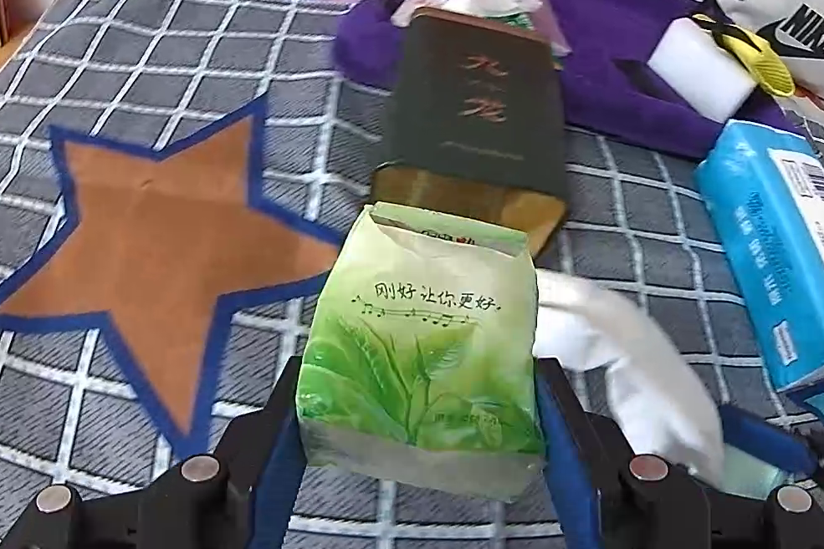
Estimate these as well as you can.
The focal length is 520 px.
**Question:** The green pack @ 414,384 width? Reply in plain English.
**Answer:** For the green pack @ 414,384, the width is 49 mm.

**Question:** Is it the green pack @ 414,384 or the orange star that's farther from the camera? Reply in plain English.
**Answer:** When the green pack @ 414,384 and the orange star are compared by camera distance, the farther is the orange star.

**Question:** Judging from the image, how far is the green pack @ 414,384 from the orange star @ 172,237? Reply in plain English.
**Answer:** Between the green pack @ 414,384 and the orange star @ 172,237, the distance is 160 mm.

